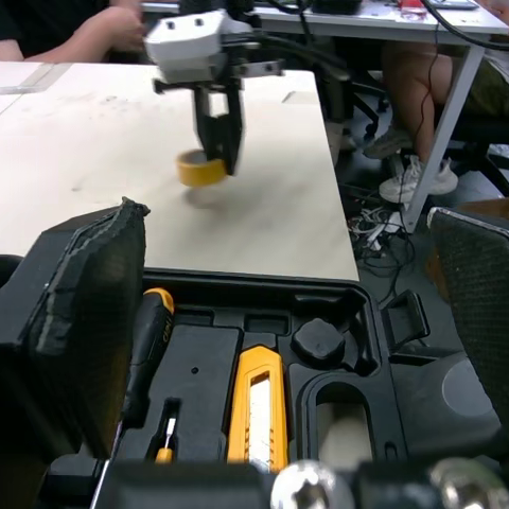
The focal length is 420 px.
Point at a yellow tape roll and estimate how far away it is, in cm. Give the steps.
Pixel: (196, 172)
Opposite edges: (178, 170), (222, 164)
Apparent size = sqrt((222 - 178)^2 + (170 - 164)^2) = 44 px
Real size: about 3.8 cm
Distance from the camera = focal length * real size / apparent size = 420 * 3.8 / 44 = 36.3 cm
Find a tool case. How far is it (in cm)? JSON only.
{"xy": [22, 395], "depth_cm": 5.8}
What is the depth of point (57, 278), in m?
0.062
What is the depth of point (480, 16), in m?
1.052
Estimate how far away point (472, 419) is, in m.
0.352
